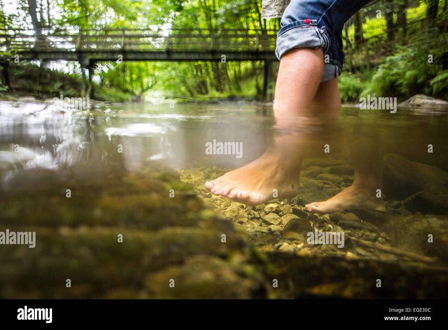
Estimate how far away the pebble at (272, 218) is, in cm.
80.2
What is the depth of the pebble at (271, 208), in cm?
86.2
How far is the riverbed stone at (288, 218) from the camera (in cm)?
81.2
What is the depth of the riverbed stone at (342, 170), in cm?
114.6
